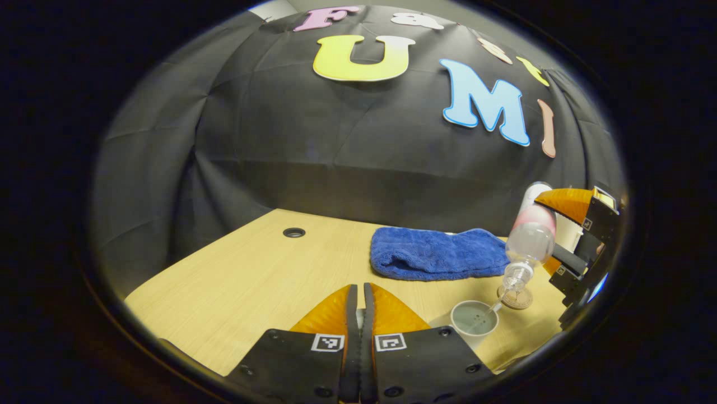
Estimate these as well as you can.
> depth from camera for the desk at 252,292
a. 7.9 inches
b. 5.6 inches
a. 7.9 inches
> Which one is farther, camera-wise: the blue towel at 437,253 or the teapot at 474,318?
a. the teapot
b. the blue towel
b. the blue towel
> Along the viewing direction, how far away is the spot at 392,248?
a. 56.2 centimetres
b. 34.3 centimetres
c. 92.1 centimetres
b. 34.3 centimetres
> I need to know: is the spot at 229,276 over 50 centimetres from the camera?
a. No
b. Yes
a. No
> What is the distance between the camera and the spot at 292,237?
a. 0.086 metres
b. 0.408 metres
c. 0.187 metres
b. 0.408 metres
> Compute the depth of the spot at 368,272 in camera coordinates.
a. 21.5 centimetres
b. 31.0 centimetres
b. 31.0 centimetres
